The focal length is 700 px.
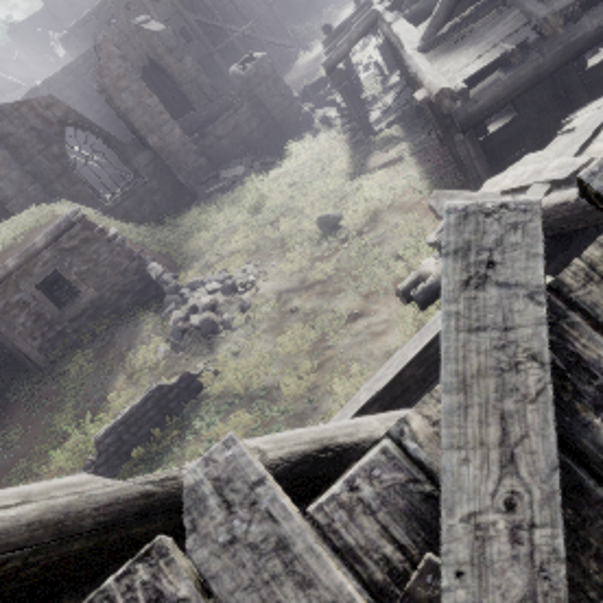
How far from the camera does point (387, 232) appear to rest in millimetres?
17316

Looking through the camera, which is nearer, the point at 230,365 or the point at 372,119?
the point at 230,365

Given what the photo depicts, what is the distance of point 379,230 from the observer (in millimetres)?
17796

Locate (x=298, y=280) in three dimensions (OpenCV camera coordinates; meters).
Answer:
(0.05, -0.41, 17.87)

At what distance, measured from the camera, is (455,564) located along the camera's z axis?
6.49 feet

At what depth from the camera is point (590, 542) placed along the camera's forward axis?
6.44ft

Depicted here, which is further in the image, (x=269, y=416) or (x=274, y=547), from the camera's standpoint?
(x=269, y=416)

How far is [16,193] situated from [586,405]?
27833mm

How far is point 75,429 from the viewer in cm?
1688

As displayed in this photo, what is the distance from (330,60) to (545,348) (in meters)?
23.0

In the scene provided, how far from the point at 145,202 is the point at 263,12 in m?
33.6

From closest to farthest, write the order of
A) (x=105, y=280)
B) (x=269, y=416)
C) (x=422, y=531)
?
(x=422, y=531) → (x=269, y=416) → (x=105, y=280)

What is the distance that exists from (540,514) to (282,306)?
50.5 feet

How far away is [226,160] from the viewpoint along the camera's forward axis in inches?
1208

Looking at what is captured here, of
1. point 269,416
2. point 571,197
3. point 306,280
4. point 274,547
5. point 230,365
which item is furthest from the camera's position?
point 306,280

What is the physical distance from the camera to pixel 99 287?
823 inches

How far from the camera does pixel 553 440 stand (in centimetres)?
206

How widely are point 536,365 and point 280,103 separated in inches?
1178

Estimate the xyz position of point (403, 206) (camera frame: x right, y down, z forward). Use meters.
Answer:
(2.65, -2.29, 17.81)

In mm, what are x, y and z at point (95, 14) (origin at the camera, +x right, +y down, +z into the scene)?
(-12467, -17890, 51570)

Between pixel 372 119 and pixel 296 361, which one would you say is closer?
pixel 296 361

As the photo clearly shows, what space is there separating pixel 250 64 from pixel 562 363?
30.6 metres

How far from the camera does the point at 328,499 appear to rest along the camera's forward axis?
2.35 m
